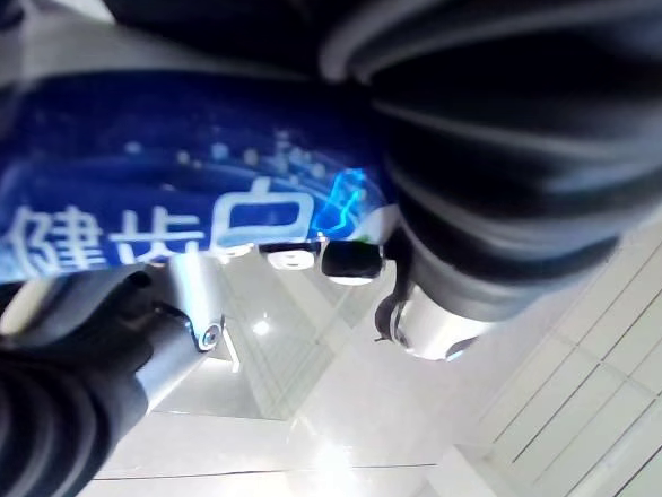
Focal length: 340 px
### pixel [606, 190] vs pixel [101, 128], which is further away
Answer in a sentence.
Pixel [101, 128] is more distant.

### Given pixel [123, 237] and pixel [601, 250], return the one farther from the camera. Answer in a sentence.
I'd go with pixel [123, 237].

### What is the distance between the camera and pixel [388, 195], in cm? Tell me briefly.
Depth: 9.2 cm.

